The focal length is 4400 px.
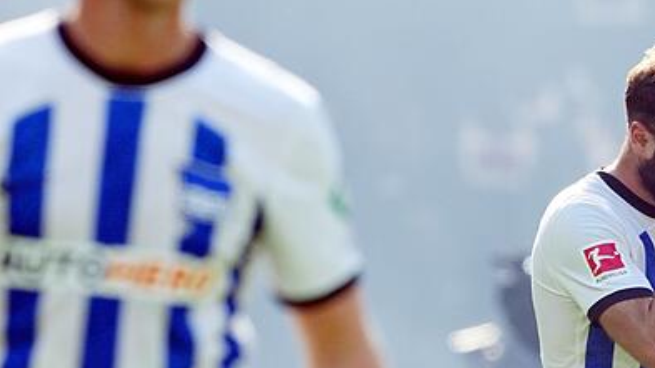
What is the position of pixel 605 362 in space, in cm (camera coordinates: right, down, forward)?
(64, 41, 1019)

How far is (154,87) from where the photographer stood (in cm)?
658

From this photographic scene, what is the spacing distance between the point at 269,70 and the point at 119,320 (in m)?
0.55

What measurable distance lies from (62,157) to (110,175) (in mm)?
77

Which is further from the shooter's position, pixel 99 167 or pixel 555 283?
pixel 555 283

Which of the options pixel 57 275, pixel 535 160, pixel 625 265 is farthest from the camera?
pixel 535 160

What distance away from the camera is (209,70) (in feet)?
21.9

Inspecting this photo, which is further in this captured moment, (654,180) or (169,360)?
(654,180)

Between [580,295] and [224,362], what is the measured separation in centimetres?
352

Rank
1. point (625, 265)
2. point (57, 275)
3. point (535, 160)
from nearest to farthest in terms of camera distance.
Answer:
point (57, 275), point (625, 265), point (535, 160)

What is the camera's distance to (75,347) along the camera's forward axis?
21.3ft

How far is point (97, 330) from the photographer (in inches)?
256

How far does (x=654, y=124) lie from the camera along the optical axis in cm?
1027

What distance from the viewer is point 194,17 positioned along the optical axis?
141ft

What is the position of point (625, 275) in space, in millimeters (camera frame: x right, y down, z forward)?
(682, 210, 10048)

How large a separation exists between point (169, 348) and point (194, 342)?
5 centimetres

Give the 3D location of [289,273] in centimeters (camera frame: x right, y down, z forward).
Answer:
(-6, 14, 673)

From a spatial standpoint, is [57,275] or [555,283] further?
[555,283]

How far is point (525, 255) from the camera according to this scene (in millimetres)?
32474

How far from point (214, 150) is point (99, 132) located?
0.19 m

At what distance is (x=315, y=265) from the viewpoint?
671cm

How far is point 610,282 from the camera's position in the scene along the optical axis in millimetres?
10034

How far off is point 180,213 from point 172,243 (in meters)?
0.05
